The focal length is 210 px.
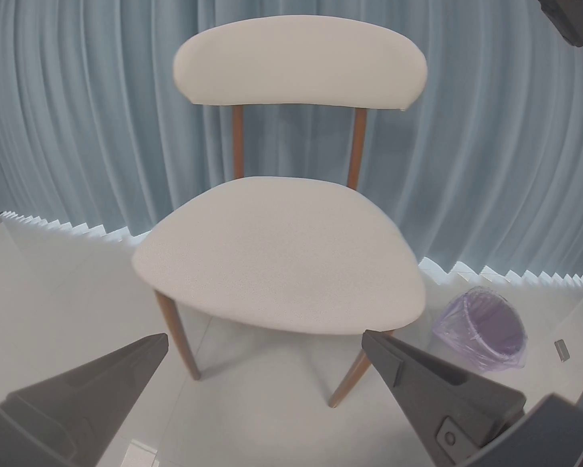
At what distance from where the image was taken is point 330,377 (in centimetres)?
58.8

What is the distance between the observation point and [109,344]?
1.704ft

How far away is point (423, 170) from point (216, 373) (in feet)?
3.30

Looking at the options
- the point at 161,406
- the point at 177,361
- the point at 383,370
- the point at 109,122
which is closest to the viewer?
the point at 383,370

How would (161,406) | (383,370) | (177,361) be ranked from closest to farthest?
(383,370) < (161,406) < (177,361)

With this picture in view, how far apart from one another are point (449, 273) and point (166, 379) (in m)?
1.24

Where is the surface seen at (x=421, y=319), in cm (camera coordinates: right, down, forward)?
(51.6, 33.0, 71.7)

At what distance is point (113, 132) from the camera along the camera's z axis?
2.109 feet

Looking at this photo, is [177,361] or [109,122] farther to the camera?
[109,122]

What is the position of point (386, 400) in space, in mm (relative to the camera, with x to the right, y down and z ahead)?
(308, 501, 504)

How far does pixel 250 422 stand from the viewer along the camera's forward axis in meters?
0.44

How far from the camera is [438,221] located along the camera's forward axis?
0.84 meters

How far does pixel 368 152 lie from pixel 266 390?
2.790 ft

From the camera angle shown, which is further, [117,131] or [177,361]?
[117,131]

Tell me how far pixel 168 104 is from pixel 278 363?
3.245ft

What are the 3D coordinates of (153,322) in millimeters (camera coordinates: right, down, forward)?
(-498, 331, 620)

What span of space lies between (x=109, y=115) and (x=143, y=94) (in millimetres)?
201

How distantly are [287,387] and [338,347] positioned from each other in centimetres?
23.0

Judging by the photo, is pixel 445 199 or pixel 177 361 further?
pixel 445 199

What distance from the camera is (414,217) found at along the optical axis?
827mm

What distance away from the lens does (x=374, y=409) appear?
0.49m

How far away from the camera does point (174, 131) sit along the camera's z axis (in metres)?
0.67

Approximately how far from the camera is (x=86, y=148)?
652 millimetres
